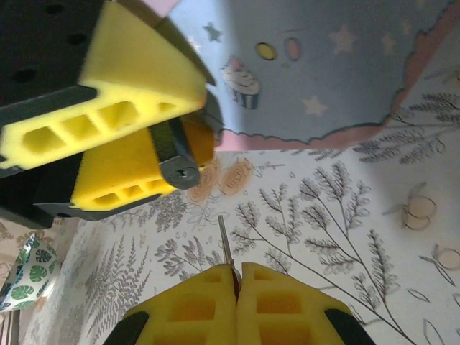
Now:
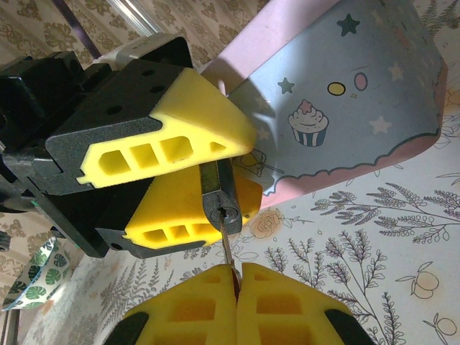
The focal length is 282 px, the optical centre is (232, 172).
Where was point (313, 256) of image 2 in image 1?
[286, 203]
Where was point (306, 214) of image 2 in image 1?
[276, 158]
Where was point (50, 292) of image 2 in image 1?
[39, 289]
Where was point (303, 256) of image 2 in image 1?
[276, 206]
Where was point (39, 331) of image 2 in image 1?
[36, 329]
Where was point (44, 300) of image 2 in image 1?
[35, 298]
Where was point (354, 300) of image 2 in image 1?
[336, 246]
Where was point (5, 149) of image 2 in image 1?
out of view
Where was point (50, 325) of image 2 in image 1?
[44, 322]
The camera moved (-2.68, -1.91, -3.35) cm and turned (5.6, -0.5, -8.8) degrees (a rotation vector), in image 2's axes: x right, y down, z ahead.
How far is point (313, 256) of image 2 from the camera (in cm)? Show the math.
Same point in image 1: (286, 203)
Lens distortion: small
Without the rotation = (286, 203) rotated by (-5.6, 0.5, 8.8) degrees = (282, 240)
Disparity in x = 282 - 313 = -31 px
Pixels from centre = 282 - 232 = 50 px
Depth = (focal length × move right - pixels from centre × move ahead) / disparity = (282 × (-2.68) - 50 × (-3.35)) / (-31) = (-755.76 - (-167.5)) / (-31) = -588.26 / (-31) = 19.0 cm
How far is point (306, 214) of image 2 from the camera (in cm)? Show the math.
Same point in image 1: (276, 158)
Lens distortion: small
Without the rotation = (276, 158) rotated by (-5.6, 0.5, 8.8) degrees = (278, 193)
Disparity in x = 278 - 306 = -28 px
Pixels from centre = 278 - 232 = 46 px
Depth = (focal length × move right - pixels from centre × move ahead) / disparity = (282 × (-2.68) - 46 × (-3.35)) / (-28) = (-755.76 - (-154.1)) / (-28) = -601.66 / (-28) = 21.5 cm
